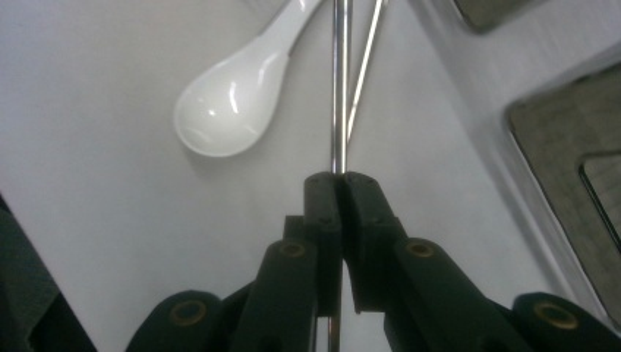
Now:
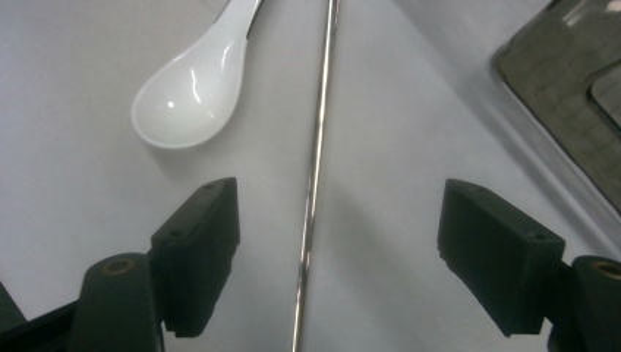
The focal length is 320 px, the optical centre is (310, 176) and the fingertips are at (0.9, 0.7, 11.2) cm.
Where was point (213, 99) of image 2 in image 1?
[250, 111]
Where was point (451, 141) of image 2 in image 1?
[455, 179]
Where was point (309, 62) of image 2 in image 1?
[342, 86]
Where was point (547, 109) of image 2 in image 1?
[543, 164]
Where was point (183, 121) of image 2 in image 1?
[221, 130]
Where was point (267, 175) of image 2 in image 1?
[290, 188]
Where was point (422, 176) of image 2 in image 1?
[424, 206]
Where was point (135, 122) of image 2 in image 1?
[177, 124]
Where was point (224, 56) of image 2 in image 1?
[264, 69]
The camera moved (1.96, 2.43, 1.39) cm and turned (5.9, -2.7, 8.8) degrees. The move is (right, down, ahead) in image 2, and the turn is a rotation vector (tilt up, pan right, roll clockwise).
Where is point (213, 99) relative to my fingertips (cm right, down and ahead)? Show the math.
In image 1: (250, 111)
Lens distortion: small
Corrected for the turn = (250, 111) rotated by (-5.9, 2.7, -8.8) degrees = (260, 154)
Disparity in y = 154 − 99 = 55 px
Pixels from centre = 154 − 176 = -22 px
Depth = (focal length × move down − pixels from centre × move ahead) / disparity = (320 × 2.43 − (-22) × 1.39) / 55 = (777.6 − (-30.58)) / 55 = 808.18 / 55 = 14.7 cm
Right of the camera = (x − centre x) × depth / focal length = (213 − 310) × 14.7 / 320 = -4.5 cm
Down from the camera = (y − centre y) × depth / focal length = (99 − 176) × 14.7 / 320 = -3.5 cm
Offset = (right, down, depth) − fingertips = (-4.5, -3.5, 14.7) − (0.9, 0.7, 11.2) = (-5.4, -4.2, 3.5) cm
Between the fingers? no
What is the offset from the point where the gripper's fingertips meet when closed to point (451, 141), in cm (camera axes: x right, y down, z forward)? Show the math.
In image 1: (455, 179)
Lens distortion: small
Corrected for the turn = (455, 179) rotated by (-5.9, 2.7, -8.8) degrees = (475, 188)
Disparity in y = 188 − 141 = 47 px
Pixels from centre = 188 − 176 = 12 px
Depth = (focal length × move down − pixels from centre × move ahead) / disparity = (320 × 2.43 − 12 × 1.39) / 47 = (777.6 − 16.68) / 47 = 760.92 / 47 = 16.2 cm
Right of the camera = (x − centre x) × depth / focal length = (451 − 310) × 16.2 / 320 = 7.1 cm
Down from the camera = (y − centre y) × depth / focal length = (141 − 176) × 16.2 / 320 = -1.8 cm
Offset = (right, down, depth) − fingertips = (7.1, -1.8, 16.2) − (0.9, 0.7, 11.2) = (6.2, -2.5, 5.0) cm
Between the fingers? no
